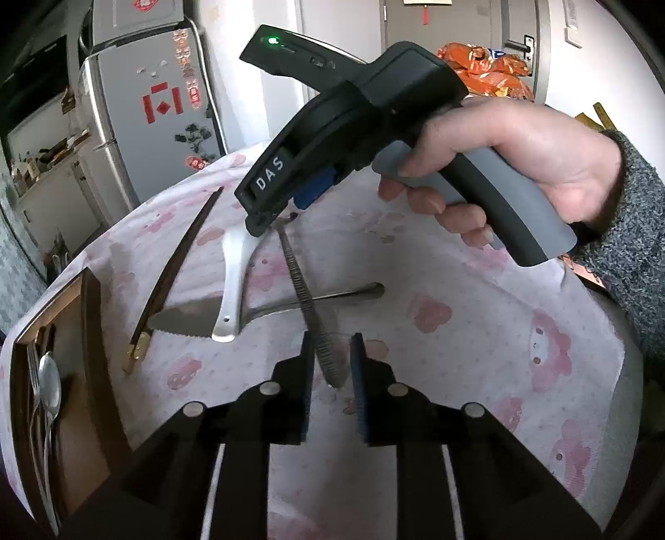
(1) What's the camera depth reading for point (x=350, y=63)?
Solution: 0.086 m.
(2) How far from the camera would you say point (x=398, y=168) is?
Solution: 0.129 m.
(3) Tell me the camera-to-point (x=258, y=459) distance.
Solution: 0.050 m.
